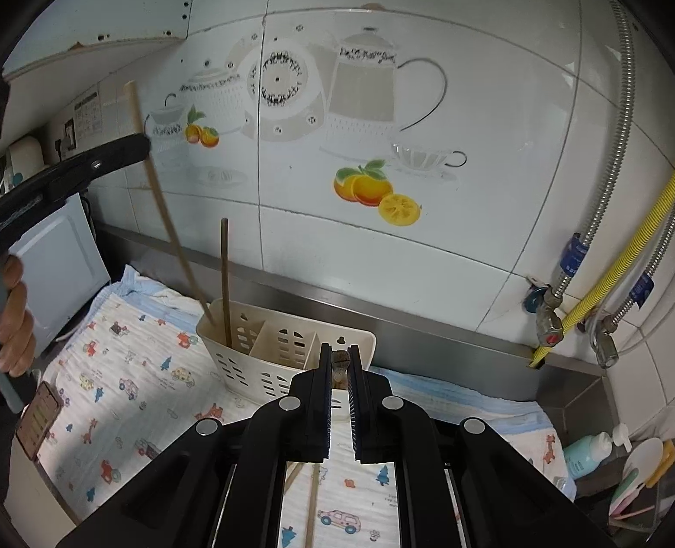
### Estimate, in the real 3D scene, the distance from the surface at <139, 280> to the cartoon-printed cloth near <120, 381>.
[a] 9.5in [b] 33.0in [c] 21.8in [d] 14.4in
a

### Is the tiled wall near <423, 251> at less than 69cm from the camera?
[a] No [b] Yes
b

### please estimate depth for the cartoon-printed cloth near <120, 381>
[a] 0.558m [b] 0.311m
b

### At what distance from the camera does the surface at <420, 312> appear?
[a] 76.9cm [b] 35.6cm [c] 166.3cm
b

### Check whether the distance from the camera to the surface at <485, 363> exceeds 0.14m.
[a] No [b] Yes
b

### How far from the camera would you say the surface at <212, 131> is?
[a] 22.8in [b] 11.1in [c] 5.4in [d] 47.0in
b

